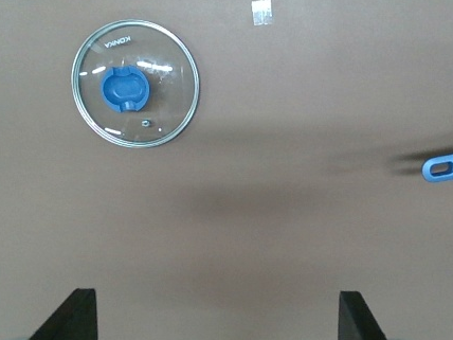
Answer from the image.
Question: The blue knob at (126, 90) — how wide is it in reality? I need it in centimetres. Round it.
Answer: ~6 centimetres

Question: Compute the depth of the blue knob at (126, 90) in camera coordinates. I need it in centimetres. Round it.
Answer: ~50 centimetres

